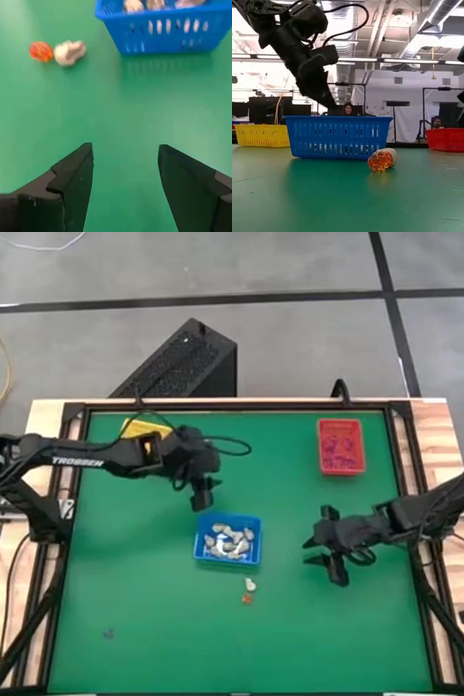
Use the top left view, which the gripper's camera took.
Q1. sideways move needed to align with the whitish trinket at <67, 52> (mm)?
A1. Left 49 millimetres

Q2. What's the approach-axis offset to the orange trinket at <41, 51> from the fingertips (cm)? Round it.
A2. 13 centimetres

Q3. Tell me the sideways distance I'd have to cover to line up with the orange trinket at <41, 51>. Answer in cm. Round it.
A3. Left 8 centimetres

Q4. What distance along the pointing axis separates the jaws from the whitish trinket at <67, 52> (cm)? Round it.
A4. 12 centimetres

